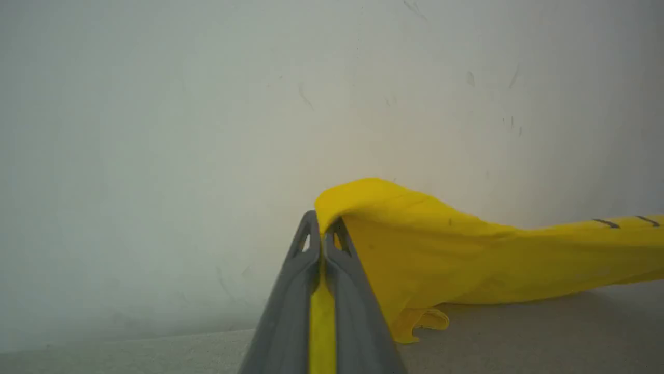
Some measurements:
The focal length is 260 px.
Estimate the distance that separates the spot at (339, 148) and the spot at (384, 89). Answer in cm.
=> My estimate is 8.6 cm.
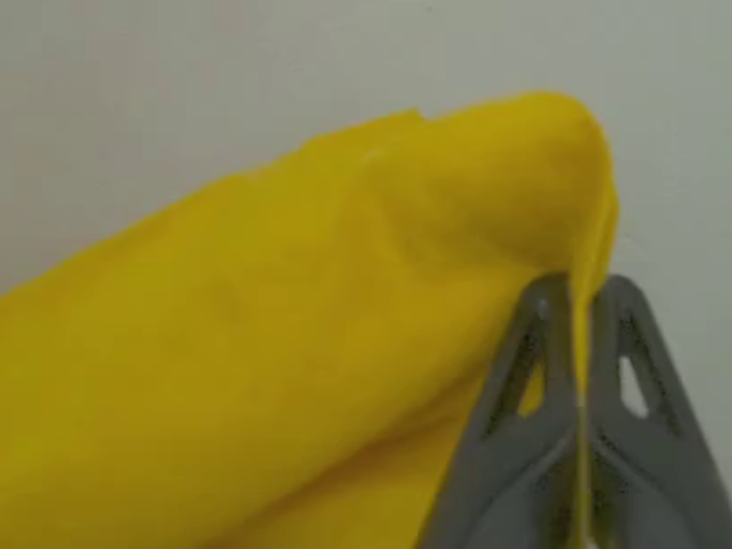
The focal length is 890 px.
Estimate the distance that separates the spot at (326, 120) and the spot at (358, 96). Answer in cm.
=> My estimate is 0.8 cm.
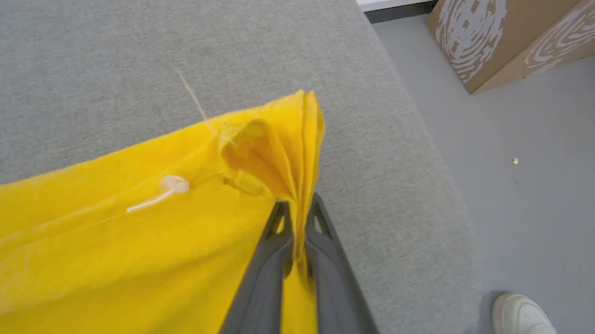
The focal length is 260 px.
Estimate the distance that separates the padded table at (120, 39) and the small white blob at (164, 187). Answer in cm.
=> My estimate is 12.1 cm.
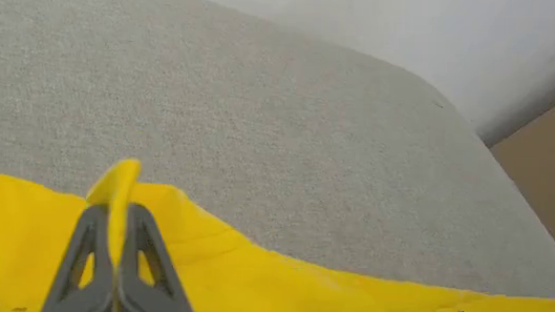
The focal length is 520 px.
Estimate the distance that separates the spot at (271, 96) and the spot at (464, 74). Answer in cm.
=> My estimate is 73.3 cm.
